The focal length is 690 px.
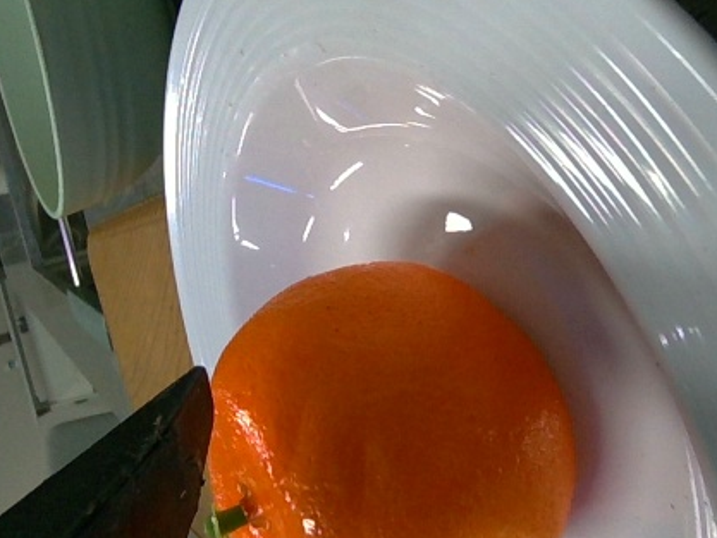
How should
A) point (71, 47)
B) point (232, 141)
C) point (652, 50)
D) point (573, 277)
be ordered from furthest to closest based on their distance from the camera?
point (71, 47)
point (232, 141)
point (573, 277)
point (652, 50)

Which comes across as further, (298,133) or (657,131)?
(298,133)

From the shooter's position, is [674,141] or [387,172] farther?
[387,172]

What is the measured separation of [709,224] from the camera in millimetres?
64

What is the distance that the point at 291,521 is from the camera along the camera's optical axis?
0.11 metres

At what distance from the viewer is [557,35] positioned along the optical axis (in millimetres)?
73

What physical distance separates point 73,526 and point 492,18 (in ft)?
0.24

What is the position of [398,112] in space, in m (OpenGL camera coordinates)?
(0.008, 0.031, -0.134)

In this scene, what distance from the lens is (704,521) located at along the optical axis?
0.11m

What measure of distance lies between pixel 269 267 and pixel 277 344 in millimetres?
75

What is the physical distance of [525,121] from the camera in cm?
8.4

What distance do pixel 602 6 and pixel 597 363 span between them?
7.1 cm

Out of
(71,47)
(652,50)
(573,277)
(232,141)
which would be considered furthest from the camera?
(71,47)

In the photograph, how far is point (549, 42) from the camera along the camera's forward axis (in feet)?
0.24

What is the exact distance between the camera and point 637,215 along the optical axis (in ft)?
0.24

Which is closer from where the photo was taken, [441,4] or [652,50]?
[652,50]

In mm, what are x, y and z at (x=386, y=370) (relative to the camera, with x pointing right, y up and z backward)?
(5, -16, -113)

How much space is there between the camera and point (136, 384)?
1.537ft

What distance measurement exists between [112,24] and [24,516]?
0.640 feet

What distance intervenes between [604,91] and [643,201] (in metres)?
0.01

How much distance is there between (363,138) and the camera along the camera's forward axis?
0.15 meters

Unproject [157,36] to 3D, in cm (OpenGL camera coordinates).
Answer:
(-7.1, 8.3, -24.6)

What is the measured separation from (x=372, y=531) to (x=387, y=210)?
76 mm
